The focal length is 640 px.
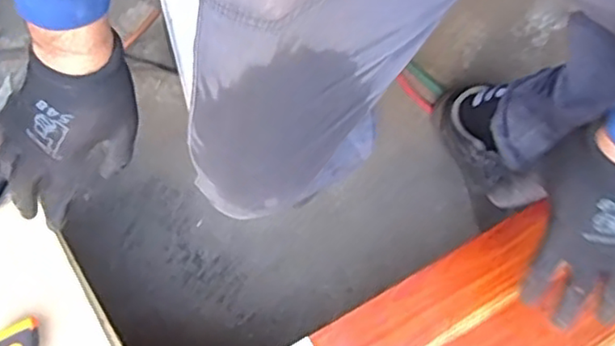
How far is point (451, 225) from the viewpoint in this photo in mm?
1021

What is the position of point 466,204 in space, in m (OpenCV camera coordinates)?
(0.246, 0.044, 1.039)

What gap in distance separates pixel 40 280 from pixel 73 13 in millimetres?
367

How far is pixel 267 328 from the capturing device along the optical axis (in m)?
0.95

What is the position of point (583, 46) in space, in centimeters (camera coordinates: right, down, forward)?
(28.8, -13.6, 68.3)

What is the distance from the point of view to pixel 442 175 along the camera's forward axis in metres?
1.05

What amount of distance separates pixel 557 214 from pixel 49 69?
43.1 centimetres

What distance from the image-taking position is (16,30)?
3.791 ft

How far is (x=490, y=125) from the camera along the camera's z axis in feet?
2.82

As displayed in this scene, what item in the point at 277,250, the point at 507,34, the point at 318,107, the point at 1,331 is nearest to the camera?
the point at 318,107

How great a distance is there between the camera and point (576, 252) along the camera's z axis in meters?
0.57

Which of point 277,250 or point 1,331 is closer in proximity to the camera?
point 1,331

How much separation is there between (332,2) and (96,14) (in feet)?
0.59

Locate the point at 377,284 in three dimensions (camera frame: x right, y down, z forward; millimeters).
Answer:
(101, 161, 992)

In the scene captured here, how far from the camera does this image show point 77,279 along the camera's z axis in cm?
69.7

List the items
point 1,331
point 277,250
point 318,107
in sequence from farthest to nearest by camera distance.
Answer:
point 277,250, point 1,331, point 318,107

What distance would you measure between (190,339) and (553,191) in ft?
1.89

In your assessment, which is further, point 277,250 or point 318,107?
point 277,250

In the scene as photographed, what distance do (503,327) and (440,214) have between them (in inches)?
14.07

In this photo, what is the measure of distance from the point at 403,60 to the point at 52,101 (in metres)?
0.29

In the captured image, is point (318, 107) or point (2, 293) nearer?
point (318, 107)

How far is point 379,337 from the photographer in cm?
66.5

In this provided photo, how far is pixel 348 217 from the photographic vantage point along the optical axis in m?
1.03
